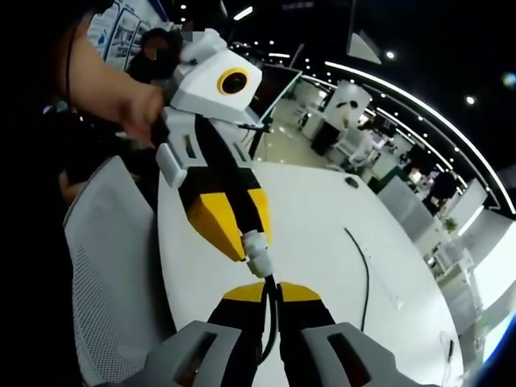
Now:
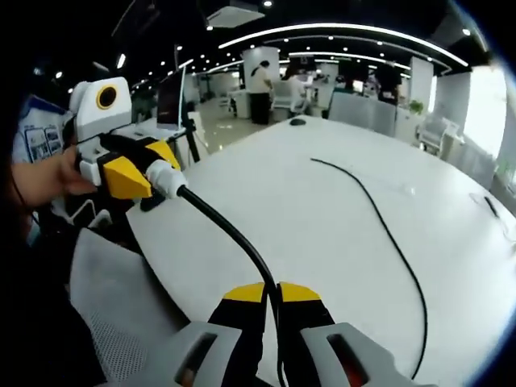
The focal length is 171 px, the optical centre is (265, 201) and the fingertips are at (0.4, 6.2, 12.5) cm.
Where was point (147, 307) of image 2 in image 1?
[132, 263]
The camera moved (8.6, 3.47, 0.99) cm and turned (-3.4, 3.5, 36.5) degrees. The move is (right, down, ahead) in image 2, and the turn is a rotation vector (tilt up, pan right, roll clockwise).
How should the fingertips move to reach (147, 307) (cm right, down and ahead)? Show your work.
In image 1: (132, 263)
Lens distortion: too large to triangulate
Estimated depth ≈ 20.4 cm
Right of the camera ≈ -21.2 cm
Down from the camera ≈ 19.0 cm
Offset = (right, down, depth) − fingertips = (-21.2, 19.0, 20.4) − (0.4, 6.2, 12.5) = (-21.6, 12.8, 7.9) cm
If I closed now, would that point be between the fingertips? no
